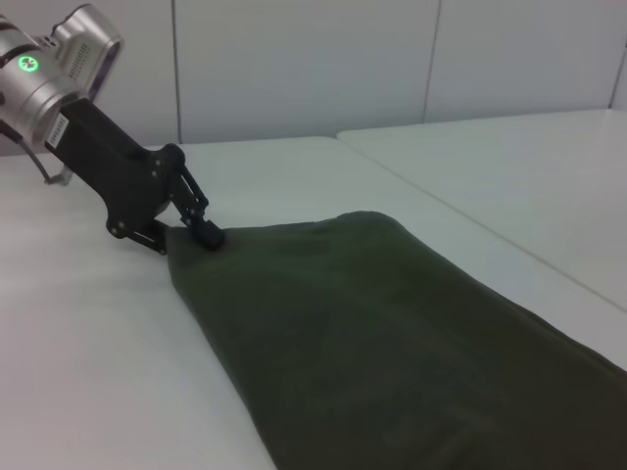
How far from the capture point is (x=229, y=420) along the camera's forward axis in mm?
324

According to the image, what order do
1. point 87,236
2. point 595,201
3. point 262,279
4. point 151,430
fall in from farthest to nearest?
point 595,201 > point 87,236 > point 262,279 > point 151,430

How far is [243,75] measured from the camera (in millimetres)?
809

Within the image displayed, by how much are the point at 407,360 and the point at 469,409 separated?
0.051 meters

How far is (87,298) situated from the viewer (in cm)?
42.8

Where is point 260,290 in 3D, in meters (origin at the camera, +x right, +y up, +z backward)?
(-0.043, -0.040, -0.434)

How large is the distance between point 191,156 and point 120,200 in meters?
0.281

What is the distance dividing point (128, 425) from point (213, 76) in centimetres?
57.0

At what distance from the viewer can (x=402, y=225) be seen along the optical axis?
1.853ft

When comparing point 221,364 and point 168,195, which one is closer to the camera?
point 221,364

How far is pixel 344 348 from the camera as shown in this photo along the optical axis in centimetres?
38.5

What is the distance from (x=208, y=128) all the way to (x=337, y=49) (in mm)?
217

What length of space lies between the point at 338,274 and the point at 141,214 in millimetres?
159

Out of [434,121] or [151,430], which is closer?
[151,430]

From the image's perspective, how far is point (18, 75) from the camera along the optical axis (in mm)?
438

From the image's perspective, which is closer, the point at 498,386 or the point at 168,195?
the point at 498,386

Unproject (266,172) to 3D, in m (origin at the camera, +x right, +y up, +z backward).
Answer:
(-0.061, 0.074, -0.693)

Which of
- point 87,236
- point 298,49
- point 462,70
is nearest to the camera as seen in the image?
point 87,236

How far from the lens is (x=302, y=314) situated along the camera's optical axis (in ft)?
1.361

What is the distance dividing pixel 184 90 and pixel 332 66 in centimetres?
21.6

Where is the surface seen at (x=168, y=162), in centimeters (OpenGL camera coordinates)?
(-11.3, 5.6, -44.7)

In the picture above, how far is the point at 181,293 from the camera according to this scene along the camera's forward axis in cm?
43.4

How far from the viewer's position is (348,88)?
88.3cm
